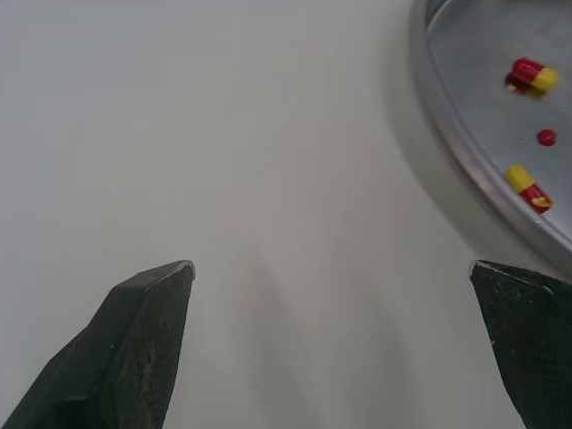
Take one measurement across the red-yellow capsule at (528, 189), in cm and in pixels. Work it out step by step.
Actual size ≈ 2.0 cm
Opposite edges: (510, 168), (546, 210)
Size in pixels = √((546 - 510)² + (210 - 168)²) = 55 px
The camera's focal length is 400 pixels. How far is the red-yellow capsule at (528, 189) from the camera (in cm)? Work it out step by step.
Depth = focal length × actual size / size in pixels = 400 × 2.0 / 55 = 14.5 cm
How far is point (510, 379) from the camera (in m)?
0.08
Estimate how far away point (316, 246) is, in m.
0.15
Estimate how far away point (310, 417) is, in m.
0.13
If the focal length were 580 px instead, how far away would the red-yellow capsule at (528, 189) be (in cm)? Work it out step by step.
Depth = focal length × actual size / size in pixels = 580 × 2.0 / 55 = 21.1 cm
